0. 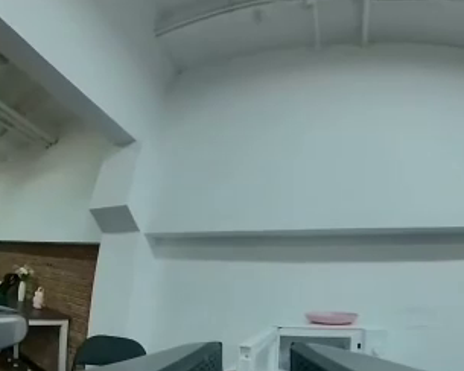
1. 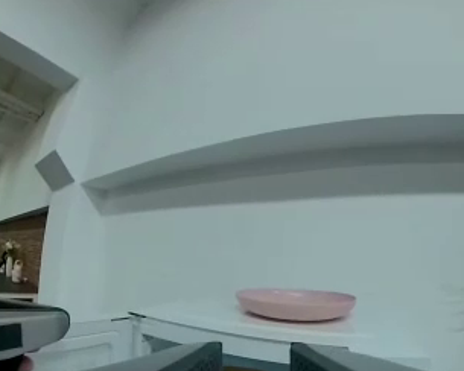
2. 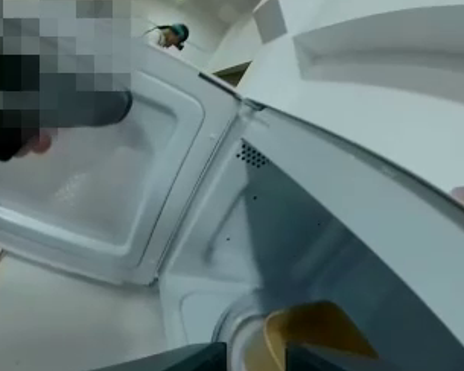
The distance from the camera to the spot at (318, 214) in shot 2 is 0.31 m.
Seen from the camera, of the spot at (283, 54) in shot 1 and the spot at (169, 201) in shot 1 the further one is the spot at (169, 201) in shot 1.
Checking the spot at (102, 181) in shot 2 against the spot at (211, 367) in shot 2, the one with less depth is the spot at (211, 367) in shot 2.
